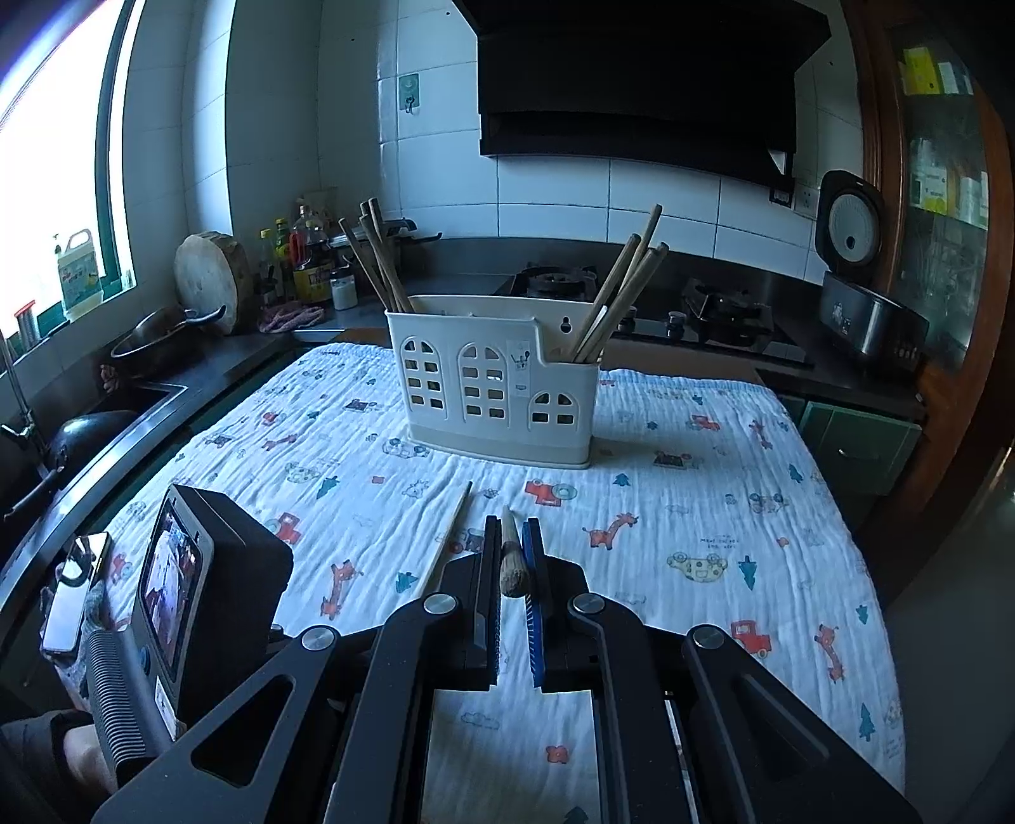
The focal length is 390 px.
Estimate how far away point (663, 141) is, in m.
0.763
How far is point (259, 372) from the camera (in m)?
0.739
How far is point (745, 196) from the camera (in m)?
0.820
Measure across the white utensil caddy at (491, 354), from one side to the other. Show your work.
True size ≈ 15.6 cm
Edge pixels: (484, 458), (495, 296)
Size in pixels = √((495 − 484)² + (458 − 296)²) = 162 px
